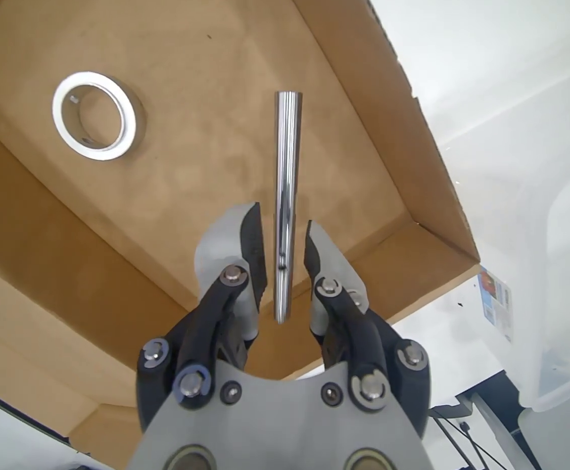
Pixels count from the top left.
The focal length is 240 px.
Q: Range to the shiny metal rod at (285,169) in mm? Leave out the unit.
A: 119
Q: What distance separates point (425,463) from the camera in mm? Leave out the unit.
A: 49
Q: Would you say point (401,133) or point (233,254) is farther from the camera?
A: point (401,133)
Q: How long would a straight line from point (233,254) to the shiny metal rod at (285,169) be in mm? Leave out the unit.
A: 50
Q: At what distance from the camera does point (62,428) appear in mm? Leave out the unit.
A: 257
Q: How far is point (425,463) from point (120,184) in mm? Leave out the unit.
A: 213
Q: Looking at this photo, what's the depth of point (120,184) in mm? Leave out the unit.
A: 171
